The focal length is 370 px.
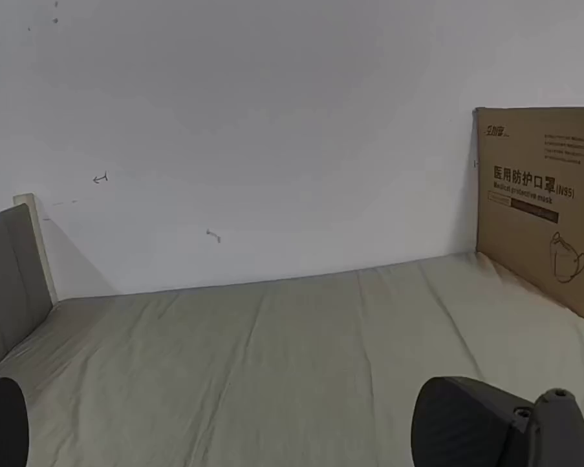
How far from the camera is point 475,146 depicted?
3.859ft

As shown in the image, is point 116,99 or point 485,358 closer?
point 485,358

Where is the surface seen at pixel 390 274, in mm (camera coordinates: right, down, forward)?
(310, 129, 1127)

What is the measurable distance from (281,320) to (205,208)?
41.7 cm

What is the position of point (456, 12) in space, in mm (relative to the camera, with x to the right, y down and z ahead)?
(592, -723, 1037)

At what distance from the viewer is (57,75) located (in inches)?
35.41

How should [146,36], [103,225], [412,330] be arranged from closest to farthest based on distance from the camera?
[412,330] < [146,36] < [103,225]

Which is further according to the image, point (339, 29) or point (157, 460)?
point (339, 29)

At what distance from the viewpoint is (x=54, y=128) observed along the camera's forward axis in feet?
3.085

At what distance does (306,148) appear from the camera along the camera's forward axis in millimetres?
1090

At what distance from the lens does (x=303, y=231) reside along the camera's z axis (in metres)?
1.152

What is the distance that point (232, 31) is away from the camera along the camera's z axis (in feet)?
3.161

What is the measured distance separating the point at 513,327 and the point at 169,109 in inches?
42.41

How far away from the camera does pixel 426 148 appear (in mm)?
1150

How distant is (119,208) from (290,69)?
2.209 feet

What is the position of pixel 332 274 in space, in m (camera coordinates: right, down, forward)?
(0.129, 0.129, 1.171)

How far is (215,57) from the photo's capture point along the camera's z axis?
0.976 metres

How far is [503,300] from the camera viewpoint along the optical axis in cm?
88.1

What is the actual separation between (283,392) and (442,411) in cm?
61.0

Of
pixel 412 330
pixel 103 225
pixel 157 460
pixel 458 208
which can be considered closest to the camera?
pixel 157 460

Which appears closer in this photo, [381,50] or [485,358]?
[485,358]

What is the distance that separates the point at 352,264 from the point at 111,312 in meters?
0.769

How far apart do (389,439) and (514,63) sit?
1283 millimetres
